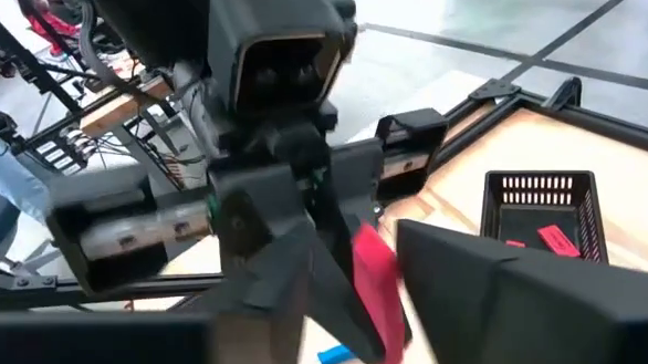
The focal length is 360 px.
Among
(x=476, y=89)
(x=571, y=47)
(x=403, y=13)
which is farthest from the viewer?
(x=403, y=13)

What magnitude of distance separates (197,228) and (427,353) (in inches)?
12.71

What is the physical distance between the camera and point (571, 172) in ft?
1.348

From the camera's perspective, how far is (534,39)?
219.2 centimetres

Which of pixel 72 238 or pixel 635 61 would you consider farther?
pixel 635 61

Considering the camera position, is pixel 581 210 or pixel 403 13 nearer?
pixel 581 210

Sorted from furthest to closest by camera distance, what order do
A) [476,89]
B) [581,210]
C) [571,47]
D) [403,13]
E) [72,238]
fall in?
[403,13], [571,47], [476,89], [581,210], [72,238]

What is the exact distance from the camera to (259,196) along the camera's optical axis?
0.447 ft

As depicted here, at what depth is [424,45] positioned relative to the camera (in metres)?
2.659

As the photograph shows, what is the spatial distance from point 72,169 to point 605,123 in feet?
6.120

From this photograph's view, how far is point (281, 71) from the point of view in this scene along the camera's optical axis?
0.153m

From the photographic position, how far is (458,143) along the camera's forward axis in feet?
1.859

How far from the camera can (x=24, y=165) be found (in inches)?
59.70

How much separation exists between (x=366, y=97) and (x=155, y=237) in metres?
2.379

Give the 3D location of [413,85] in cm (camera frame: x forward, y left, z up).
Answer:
(232.8, -58.2, 63.0)

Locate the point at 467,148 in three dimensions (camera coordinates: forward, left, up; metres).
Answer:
(0.569, -0.228, 0.053)

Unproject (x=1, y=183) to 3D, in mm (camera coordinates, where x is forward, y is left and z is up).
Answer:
(1576, 1435, -5)

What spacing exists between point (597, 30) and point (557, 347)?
268.0 centimetres

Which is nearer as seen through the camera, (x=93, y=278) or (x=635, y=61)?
(x=93, y=278)

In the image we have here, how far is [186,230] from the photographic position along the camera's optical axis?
15.6 cm

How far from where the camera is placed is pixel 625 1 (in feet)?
6.998

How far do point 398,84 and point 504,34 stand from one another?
77.6 cm

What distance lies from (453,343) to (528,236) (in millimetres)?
417
